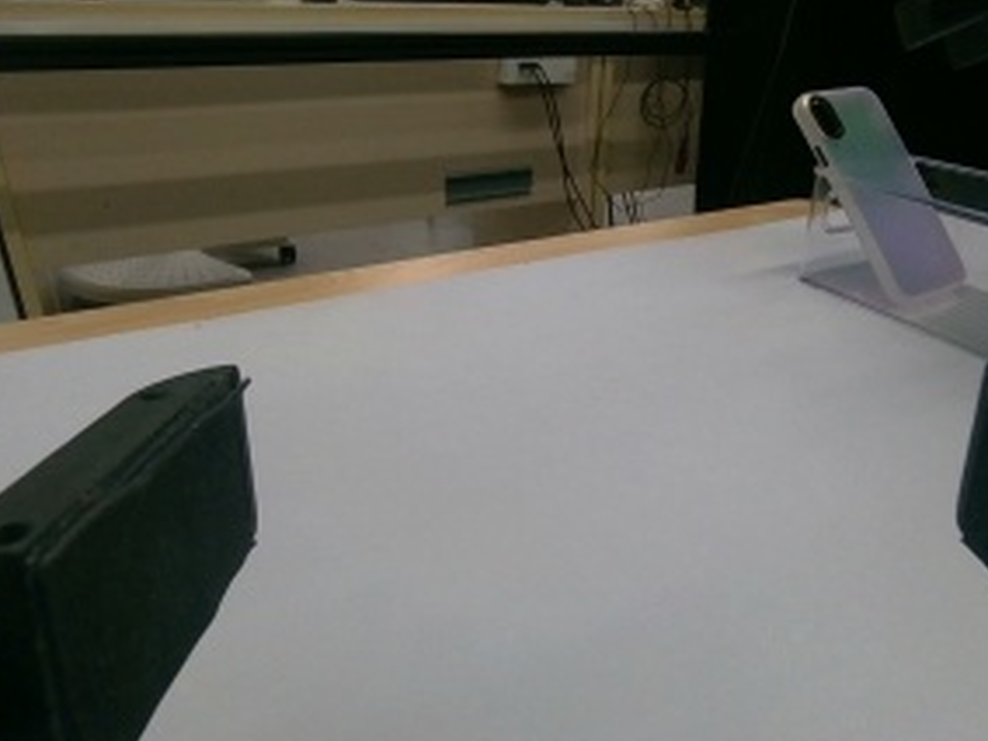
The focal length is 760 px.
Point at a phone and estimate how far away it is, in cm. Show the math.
Location: (867, 165)
Endpoints: (830, 93), (932, 298)
Size in pixels = √((932 - 830)² + (298 - 93)²) = 229 px
Real size ≈ 14.5 cm
Depth = focal length · real size / size in pixels = 760 · 14.5 / 229 = 48.1 cm
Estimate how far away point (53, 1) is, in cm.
112.3
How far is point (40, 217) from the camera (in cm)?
124.0
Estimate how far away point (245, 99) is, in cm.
131.5
